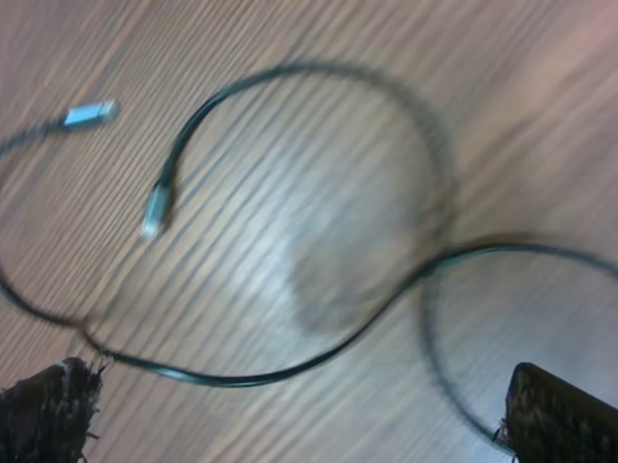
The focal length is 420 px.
From the look of it, pixel x=188, y=270 is 26.2 cm from the camera.
The depth of pixel x=444, y=77 is 23.9 cm.
The Euclidean distance from pixel x=401, y=338 to pixel x=444, y=77 measures 15.4 cm.
